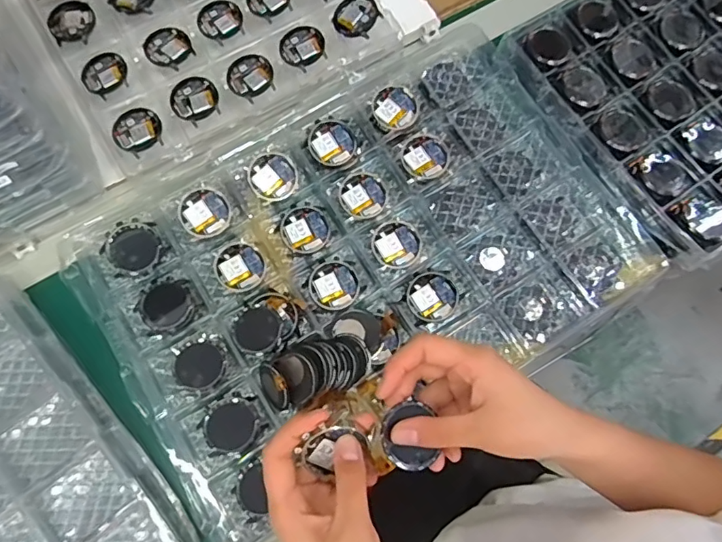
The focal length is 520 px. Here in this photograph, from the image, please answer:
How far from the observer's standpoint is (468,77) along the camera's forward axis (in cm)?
52.5

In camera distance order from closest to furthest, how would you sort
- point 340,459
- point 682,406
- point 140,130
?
point 340,459, point 140,130, point 682,406

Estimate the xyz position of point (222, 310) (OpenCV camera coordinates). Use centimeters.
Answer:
(-12.3, 3.5, 45.8)

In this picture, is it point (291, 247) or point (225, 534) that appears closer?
point (225, 534)

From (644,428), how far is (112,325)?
1208mm

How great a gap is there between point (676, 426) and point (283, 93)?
1190 millimetres

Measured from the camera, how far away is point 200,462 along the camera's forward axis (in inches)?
16.40

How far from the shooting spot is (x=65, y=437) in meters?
0.42

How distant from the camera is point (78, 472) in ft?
1.36

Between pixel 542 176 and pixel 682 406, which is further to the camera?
pixel 682 406

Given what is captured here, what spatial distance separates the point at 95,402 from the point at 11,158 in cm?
20.2

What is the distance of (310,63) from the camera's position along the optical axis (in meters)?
0.51

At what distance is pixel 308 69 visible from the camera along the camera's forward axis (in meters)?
0.50

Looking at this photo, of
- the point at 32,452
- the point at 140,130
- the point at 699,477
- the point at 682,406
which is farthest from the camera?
the point at 682,406

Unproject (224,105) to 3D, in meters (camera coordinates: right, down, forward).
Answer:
(-0.128, -0.156, 0.489)

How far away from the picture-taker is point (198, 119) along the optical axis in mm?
486

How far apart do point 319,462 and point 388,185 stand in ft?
0.86

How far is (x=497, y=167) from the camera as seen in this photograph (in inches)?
19.65

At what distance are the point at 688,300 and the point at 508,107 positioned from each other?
3.409 ft

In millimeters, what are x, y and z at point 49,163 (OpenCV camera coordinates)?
(-249, -86, 411)

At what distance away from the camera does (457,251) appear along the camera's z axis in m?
0.48

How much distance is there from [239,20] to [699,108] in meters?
0.48

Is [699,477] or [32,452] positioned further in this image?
[32,452]
